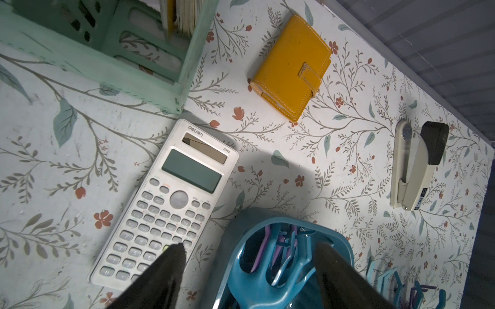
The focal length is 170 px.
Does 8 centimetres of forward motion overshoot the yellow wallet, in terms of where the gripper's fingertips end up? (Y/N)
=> N
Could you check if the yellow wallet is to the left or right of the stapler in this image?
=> left
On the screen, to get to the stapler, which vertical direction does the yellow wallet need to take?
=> down
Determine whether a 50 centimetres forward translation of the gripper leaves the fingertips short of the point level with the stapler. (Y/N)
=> N
